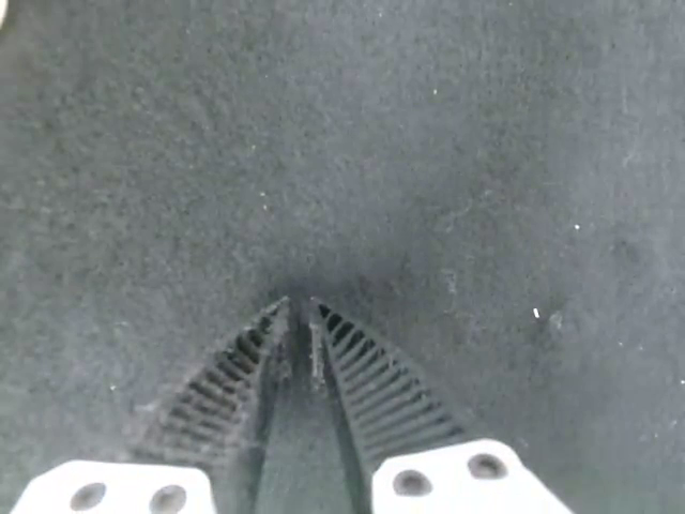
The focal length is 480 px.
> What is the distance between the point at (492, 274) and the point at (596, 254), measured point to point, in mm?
35 mm
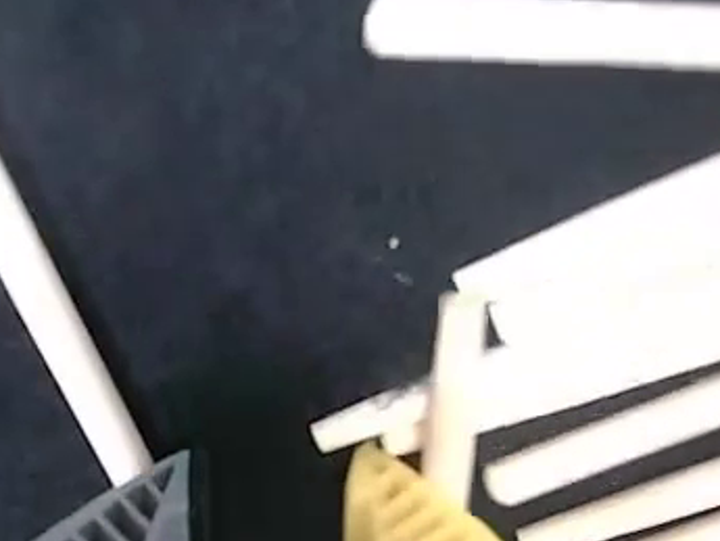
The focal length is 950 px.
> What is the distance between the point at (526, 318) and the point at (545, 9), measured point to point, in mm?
34 mm
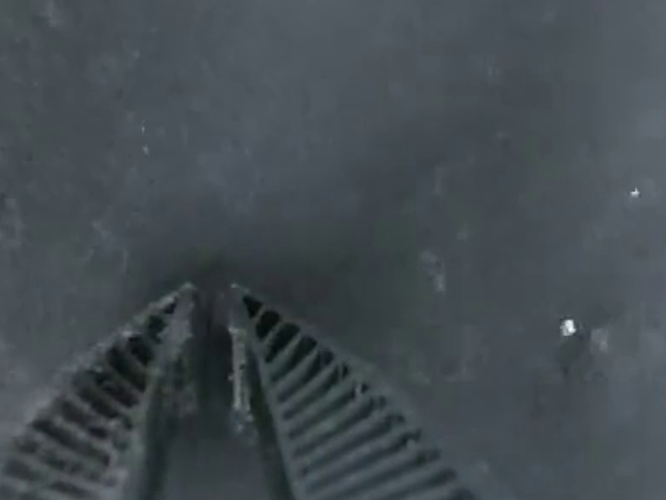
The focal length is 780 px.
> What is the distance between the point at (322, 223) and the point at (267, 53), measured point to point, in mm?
31 mm
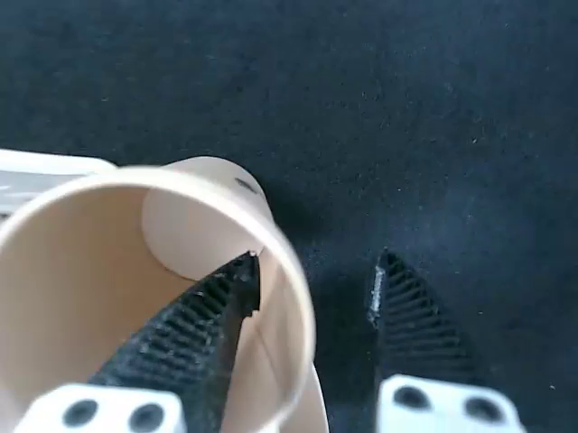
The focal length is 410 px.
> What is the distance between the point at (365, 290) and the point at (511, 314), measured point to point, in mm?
69 mm
